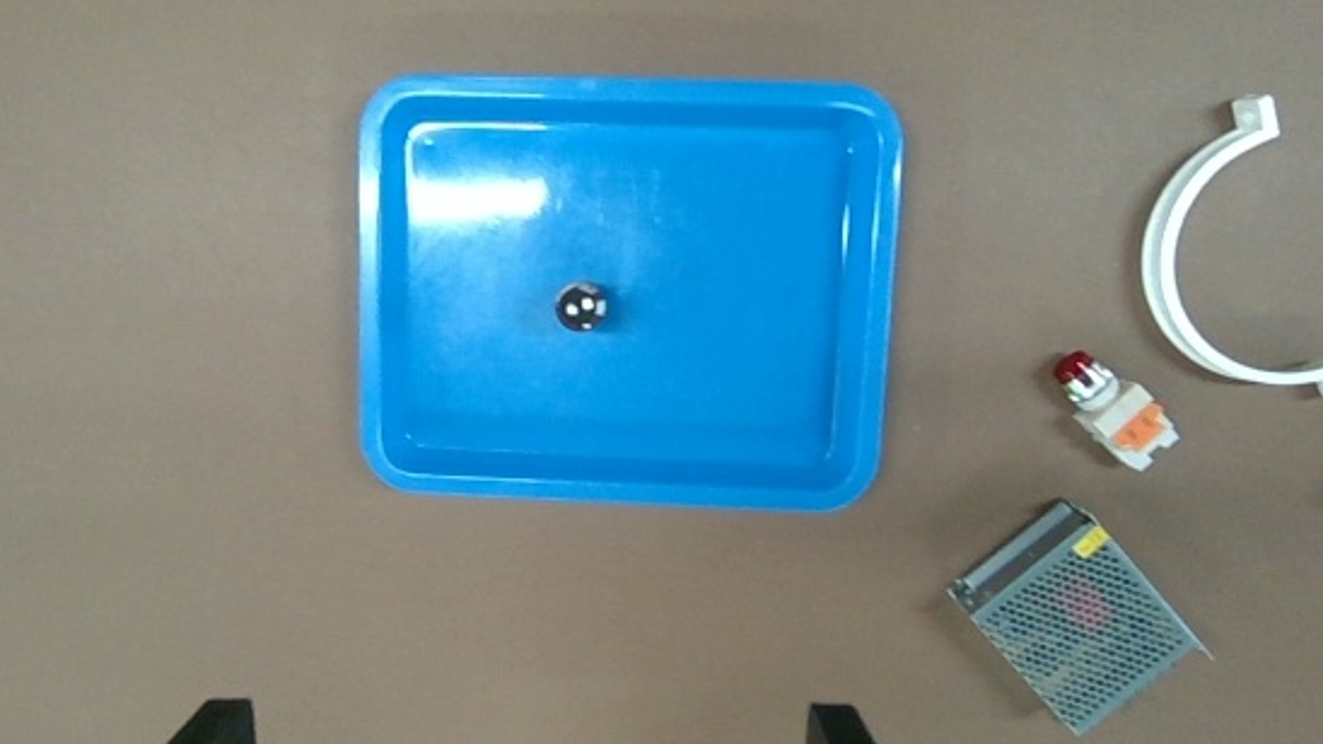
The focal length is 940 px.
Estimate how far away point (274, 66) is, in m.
0.607
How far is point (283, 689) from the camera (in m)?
0.670
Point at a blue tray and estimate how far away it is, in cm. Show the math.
Position in the image: (723, 211)
Opposite edges: (360, 279), (888, 299)
Span in the image = √((888 − 360)² + (299 − 279)²) = 528 px
Physical span ≈ 33.3 cm
Distance = focal length × physical span ÷ span in the image = 940 × 33.3 ÷ 528 = 59.3 cm
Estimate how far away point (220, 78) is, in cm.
61.0
